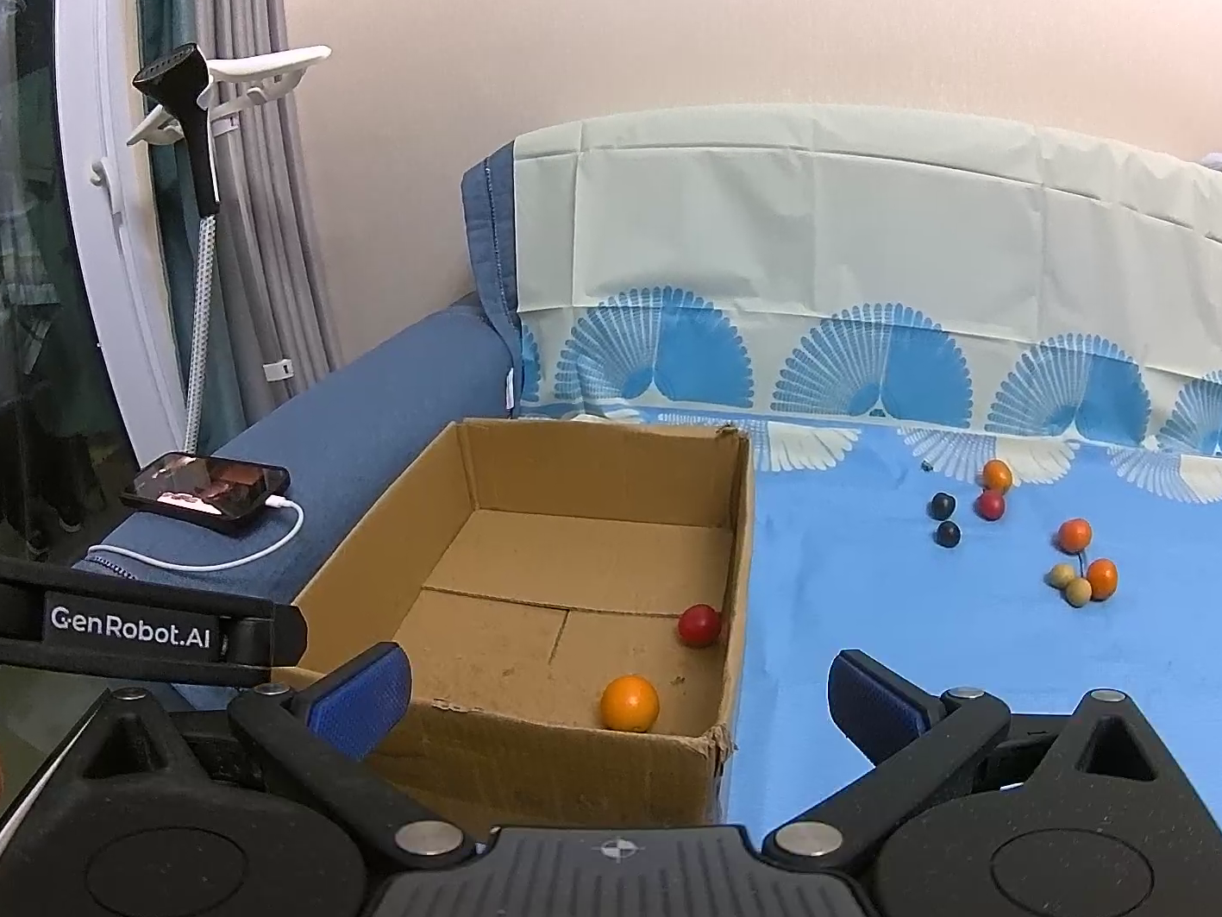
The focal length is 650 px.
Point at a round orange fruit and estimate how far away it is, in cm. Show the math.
Location: (629, 704)
Endpoints: (600, 703), (659, 703)
Apparent size = 659 - 600 = 59 px
Actual size ~ 3.7 cm
Depth = focal length * actual size / apparent size = 650 * 3.7 / 59 = 40.8 cm
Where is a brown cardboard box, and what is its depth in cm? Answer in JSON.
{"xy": [533, 563], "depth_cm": 57.4}
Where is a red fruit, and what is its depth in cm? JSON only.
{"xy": [701, 622], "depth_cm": 46.8}
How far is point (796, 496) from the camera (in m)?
0.688
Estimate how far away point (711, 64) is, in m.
0.778
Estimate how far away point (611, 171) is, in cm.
76.4
